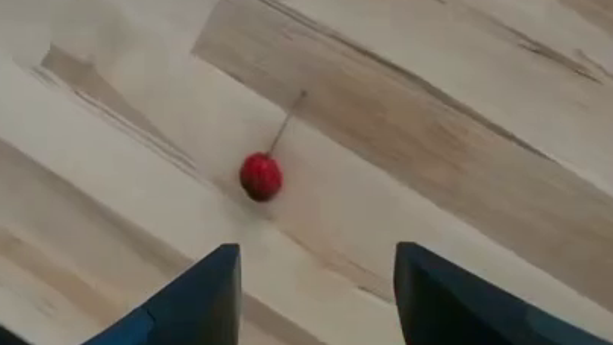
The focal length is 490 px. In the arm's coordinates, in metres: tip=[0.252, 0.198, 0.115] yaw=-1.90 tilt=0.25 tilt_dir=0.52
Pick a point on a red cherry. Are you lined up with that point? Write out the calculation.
Red cherry: at (261, 177)
Spot straight below the gripper: (346, 168)
Error right in the picture ≈ -0.038 m
Error up in the picture ≈ -0.003 m
Picture right, in the arm's axes = (cos(yaw), sin(yaw)) = (cos(-1.90), sin(-1.90)) = (-0.323, -0.946)
Picture up, in the arm's axes = (-sin(yaw), cos(yaw)) = (0.946, -0.323)
Move = error right × picture right + error up × picture up = -0.038 × (-0.323, -0.946) + (-0.003) × (0.946, -0.323) = (0.009, 0.037) m
Target = tip + move = (0.252, 0.198) + (0.009, 0.037) = (0.261, 0.235) m
Length of the move = √(0.009² + 0.037²) = 0.038 m
Lined up (within 0.02 m)? 0.038 ≥ 0.02, so no
